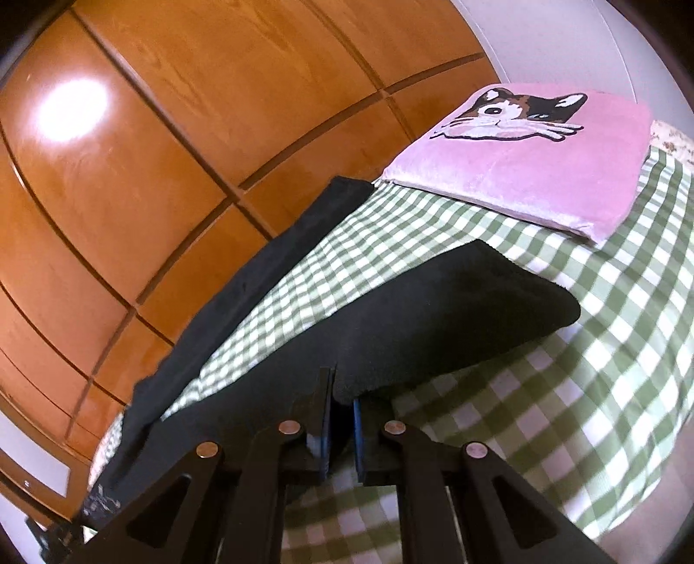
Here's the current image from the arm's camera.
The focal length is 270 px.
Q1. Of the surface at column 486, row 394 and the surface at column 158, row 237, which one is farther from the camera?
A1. Of the pair the surface at column 158, row 237 and the surface at column 486, row 394, the one farther out is the surface at column 158, row 237.

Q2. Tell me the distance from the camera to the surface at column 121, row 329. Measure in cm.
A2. The camera is separated from the surface at column 121, row 329 by 50.8 centimetres.

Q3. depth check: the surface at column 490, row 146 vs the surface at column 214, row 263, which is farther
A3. Of the surface at column 490, row 146 and the surface at column 214, row 263, the more distant from the viewpoint is the surface at column 214, row 263.

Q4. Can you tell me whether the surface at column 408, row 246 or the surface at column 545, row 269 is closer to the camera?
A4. In this photo, of the surface at column 408, row 246 and the surface at column 545, row 269, the one closer to the camera is the surface at column 545, row 269.

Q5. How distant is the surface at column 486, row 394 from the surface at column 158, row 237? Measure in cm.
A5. A straight line from the surface at column 158, row 237 to the surface at column 486, row 394 would be 59.4 centimetres long.

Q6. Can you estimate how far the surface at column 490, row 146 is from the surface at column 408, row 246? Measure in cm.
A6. Going straight from the surface at column 408, row 246 to the surface at column 490, row 146 covers 16.1 centimetres.

